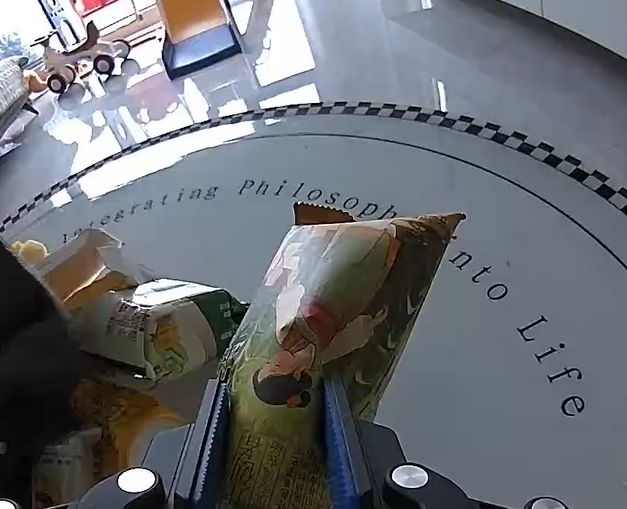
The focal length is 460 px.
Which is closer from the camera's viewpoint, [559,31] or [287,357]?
[287,357]

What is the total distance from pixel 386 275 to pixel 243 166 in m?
0.280

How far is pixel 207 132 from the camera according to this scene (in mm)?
445

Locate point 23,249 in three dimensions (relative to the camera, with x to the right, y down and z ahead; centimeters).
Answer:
(-20.5, -0.6, 28.4)

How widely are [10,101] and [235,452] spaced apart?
244.4 cm

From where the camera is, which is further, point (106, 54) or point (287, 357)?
point (106, 54)

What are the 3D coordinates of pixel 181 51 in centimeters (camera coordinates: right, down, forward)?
(-61.7, -99.3, 202.5)

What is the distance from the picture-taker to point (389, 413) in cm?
20.3

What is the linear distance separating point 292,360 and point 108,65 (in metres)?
2.691

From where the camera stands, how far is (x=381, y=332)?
12.2 centimetres

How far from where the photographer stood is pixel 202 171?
39.6 centimetres

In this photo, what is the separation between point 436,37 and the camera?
1551 mm

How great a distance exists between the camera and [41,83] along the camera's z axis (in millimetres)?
2381

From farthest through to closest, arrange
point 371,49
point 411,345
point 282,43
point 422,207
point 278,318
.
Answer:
point 282,43 → point 371,49 → point 422,207 → point 411,345 → point 278,318

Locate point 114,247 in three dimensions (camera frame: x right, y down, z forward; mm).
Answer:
(-97, -4, 212)

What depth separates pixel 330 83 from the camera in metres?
1.454

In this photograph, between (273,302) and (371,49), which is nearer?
(273,302)

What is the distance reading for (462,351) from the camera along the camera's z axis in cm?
21.5

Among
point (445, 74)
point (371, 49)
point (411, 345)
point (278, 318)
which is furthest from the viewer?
point (371, 49)

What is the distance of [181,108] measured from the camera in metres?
1.649

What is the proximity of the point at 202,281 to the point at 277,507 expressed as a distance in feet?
0.711

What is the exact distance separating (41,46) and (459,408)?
2.960m

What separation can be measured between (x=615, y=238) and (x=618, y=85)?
1.221 meters
